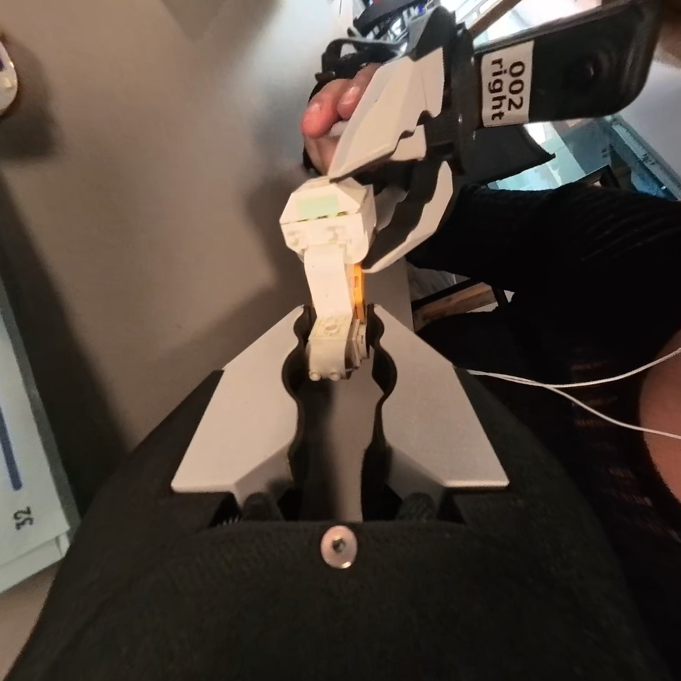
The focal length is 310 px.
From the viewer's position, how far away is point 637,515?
0.627 ft

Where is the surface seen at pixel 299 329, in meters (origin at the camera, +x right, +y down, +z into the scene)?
(-0.016, -0.004, 0.117)

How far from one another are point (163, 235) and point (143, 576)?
0.117 meters

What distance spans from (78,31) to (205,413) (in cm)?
16.4

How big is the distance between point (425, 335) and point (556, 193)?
0.648 ft

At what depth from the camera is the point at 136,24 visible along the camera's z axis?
14.7 centimetres

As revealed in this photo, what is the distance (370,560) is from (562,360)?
0.911 feet

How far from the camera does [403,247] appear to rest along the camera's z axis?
14.3 centimetres

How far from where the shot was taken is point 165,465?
0.067m

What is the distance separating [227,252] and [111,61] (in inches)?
3.50

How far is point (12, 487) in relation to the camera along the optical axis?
0.208ft

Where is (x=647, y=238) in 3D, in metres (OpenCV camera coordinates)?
(0.260, -0.086, 0.256)

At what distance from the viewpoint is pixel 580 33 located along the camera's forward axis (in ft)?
0.493

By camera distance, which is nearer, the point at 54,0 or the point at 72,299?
the point at 72,299

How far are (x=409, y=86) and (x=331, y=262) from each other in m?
0.080

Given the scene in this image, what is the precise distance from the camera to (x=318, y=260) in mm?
117

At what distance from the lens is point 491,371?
0.914ft

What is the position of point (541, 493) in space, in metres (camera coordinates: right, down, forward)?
(0.041, 0.031, 0.062)

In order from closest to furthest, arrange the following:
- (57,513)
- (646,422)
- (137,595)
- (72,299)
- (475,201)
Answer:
(137,595)
(57,513)
(72,299)
(646,422)
(475,201)

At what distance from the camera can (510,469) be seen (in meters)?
0.066

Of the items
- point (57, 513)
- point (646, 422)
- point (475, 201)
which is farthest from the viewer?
point (475, 201)

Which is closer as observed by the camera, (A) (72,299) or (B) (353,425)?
(A) (72,299)

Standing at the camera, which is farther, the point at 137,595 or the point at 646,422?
the point at 646,422
